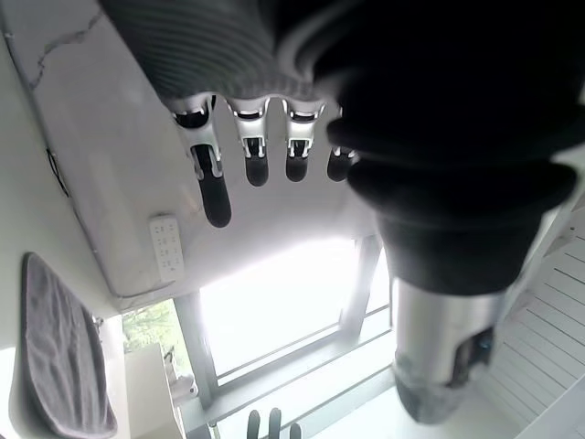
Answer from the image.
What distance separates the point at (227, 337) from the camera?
1.847 m
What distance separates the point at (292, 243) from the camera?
1.108 m
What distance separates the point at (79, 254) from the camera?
0.633 m
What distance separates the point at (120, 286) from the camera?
0.856 m
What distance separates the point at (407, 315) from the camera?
0.076 m
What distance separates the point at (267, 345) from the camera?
2.114 m
